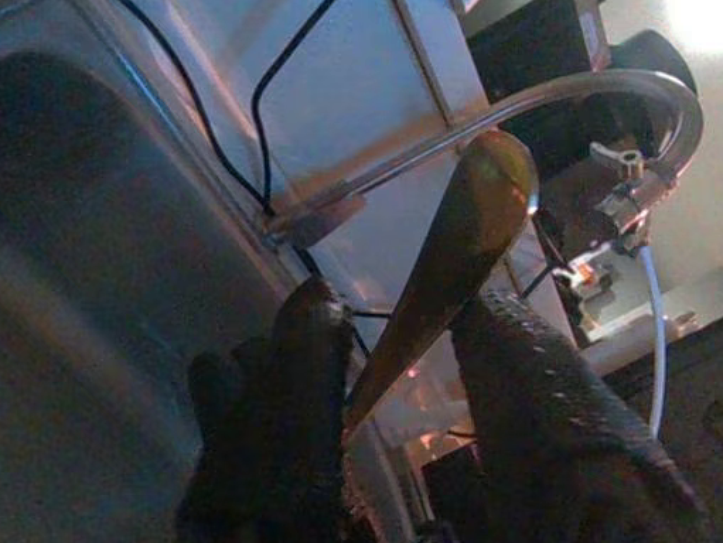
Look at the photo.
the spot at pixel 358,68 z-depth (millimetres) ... 483
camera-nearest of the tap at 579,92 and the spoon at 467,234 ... spoon
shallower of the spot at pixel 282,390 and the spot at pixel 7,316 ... spot at pixel 282,390
